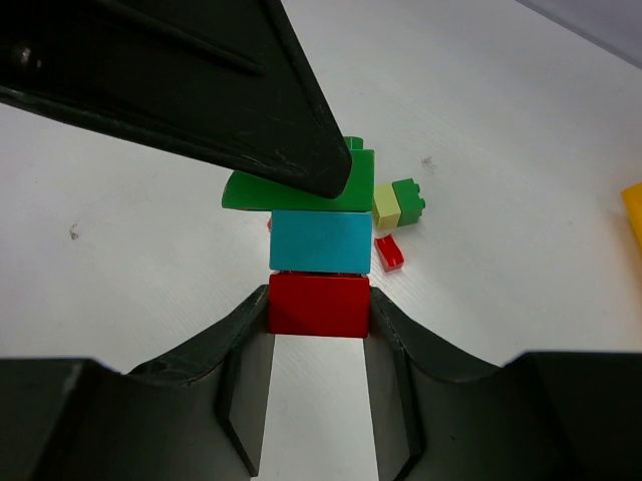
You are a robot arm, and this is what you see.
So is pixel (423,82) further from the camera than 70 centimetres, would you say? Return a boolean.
false
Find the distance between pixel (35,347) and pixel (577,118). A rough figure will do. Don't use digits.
fifty-six centimetres
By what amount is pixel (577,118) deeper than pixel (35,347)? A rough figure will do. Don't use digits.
six centimetres
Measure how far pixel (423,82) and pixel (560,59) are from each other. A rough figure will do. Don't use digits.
sixteen centimetres
